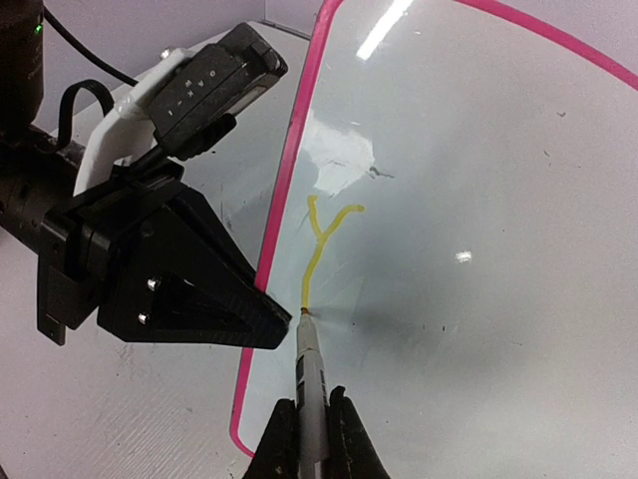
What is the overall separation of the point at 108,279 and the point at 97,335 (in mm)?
194

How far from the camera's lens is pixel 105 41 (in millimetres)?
417

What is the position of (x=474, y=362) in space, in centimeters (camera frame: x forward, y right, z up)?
(15.2, 8.1, -6.2)

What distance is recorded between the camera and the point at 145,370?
25.5 cm

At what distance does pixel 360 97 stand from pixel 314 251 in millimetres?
67

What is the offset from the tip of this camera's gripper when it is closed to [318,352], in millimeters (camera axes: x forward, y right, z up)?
(26, 0, 10)

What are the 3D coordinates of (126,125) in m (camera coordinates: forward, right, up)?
(0.120, -0.075, 0.046)

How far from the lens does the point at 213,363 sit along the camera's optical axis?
10.39 inches

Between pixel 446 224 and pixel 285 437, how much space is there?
10.0 cm

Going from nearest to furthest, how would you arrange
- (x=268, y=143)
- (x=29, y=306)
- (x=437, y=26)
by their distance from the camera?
(x=437, y=26)
(x=29, y=306)
(x=268, y=143)

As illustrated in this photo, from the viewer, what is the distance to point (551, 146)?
10.8 centimetres

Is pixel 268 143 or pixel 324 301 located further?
pixel 268 143

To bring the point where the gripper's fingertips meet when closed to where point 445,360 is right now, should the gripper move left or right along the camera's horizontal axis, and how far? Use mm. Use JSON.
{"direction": "right", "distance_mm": 64}

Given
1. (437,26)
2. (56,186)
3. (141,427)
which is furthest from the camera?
(141,427)

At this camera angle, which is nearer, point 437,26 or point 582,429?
point 437,26

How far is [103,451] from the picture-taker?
21.2 centimetres

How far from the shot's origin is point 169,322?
148 mm

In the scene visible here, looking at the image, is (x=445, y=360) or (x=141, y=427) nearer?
(x=445, y=360)

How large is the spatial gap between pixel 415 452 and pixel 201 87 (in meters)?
0.23

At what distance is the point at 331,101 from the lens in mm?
122

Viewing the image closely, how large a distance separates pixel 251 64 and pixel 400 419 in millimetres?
192

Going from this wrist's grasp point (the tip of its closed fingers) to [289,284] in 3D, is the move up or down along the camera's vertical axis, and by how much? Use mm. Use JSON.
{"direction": "up", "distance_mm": 30}

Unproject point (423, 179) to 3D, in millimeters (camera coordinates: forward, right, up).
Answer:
(126, 43, 23)

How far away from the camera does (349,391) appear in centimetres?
17.4

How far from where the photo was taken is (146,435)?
22.6 centimetres

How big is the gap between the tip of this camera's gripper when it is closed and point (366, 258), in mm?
69

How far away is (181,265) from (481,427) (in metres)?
0.19
